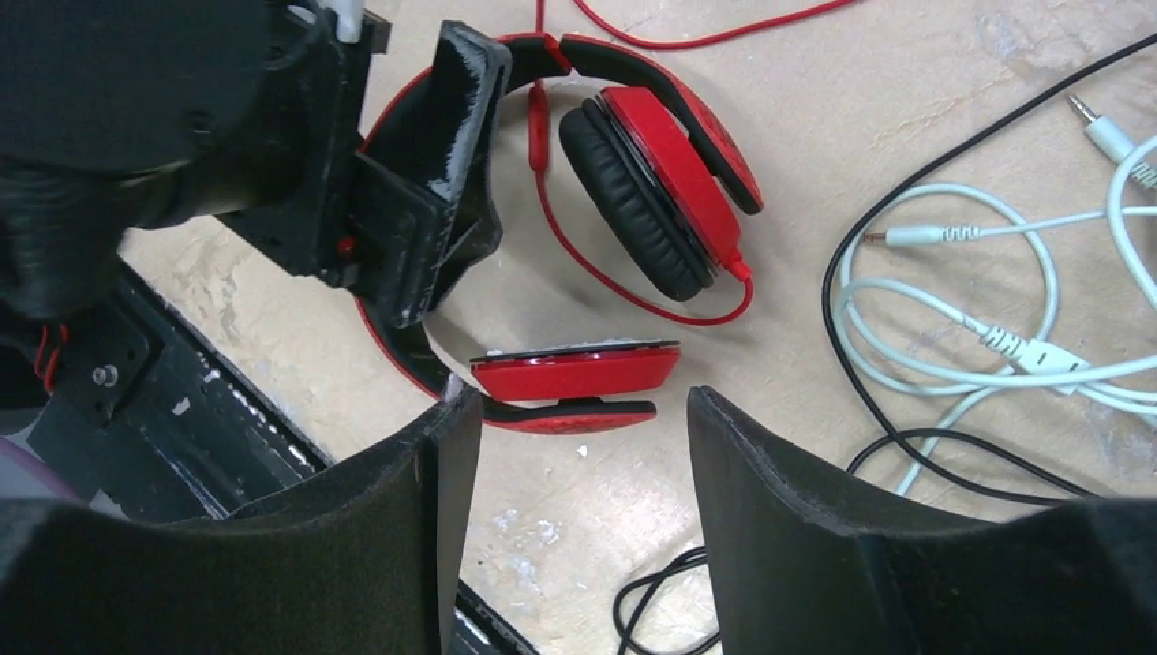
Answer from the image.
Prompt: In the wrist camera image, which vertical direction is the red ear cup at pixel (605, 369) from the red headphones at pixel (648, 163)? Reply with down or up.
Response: down

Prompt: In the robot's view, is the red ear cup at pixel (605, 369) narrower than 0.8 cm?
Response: no

